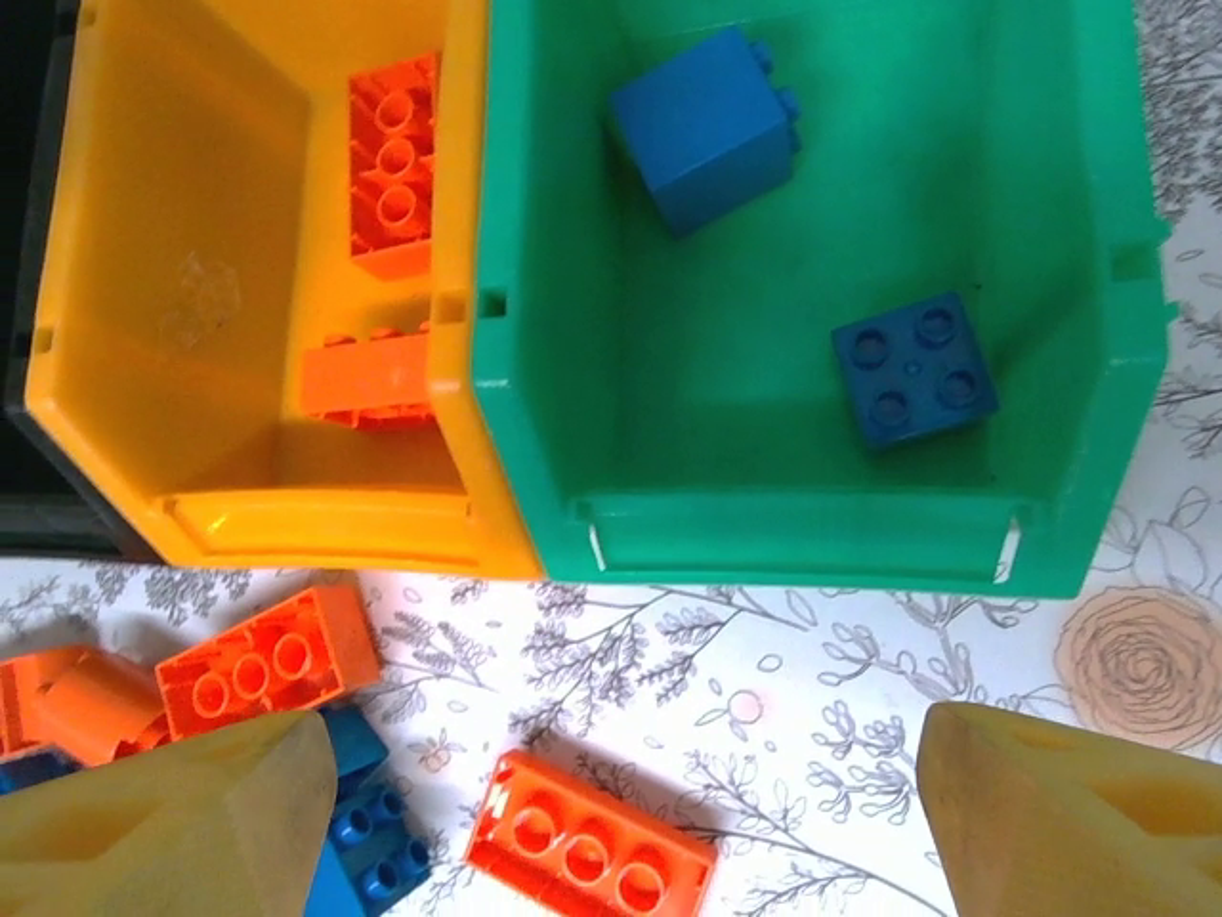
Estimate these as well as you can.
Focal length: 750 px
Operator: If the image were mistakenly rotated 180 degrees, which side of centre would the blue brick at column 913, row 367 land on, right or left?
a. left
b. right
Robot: a.
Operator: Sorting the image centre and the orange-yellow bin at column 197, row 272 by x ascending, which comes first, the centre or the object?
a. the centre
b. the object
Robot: b.
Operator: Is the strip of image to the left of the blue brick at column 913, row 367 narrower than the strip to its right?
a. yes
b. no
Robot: b.
